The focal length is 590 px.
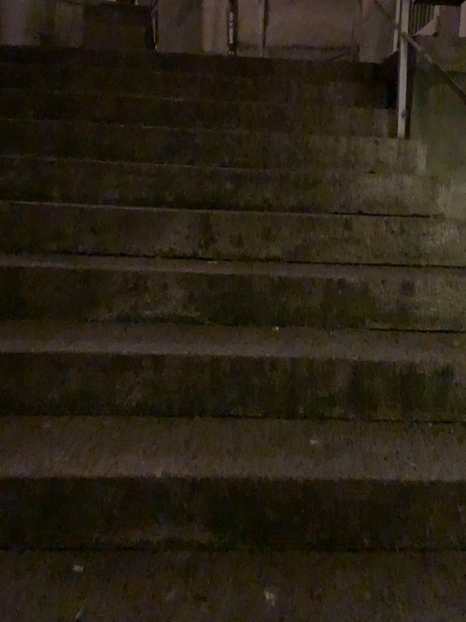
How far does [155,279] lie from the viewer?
1.74 metres

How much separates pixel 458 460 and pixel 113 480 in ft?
2.49

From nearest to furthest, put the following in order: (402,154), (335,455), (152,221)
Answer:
(335,455) < (152,221) < (402,154)

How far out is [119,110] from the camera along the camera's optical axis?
288 centimetres

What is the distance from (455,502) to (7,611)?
88 cm

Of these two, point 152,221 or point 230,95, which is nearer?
point 152,221

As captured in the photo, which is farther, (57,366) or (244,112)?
(244,112)

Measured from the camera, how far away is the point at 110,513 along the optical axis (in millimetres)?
1186

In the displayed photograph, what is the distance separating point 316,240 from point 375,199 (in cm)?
42

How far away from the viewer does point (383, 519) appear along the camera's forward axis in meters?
1.21

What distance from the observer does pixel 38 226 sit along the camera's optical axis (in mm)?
2025

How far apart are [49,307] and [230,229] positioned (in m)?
0.69

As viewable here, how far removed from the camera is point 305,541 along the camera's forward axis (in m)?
1.22

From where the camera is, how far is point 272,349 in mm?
1544

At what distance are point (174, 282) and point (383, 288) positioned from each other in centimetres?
63

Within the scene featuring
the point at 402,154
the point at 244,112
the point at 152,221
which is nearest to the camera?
the point at 152,221

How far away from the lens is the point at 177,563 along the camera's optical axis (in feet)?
3.81

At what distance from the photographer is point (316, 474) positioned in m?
1.22

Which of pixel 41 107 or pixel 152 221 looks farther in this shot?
pixel 41 107

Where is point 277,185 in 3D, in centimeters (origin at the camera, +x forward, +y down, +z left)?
(234, -50, -18)

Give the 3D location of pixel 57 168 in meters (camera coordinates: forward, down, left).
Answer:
(2.36, -0.57, 0.70)

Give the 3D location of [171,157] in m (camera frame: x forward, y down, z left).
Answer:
(2.49, -0.65, 0.26)

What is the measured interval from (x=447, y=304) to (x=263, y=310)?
0.56 m
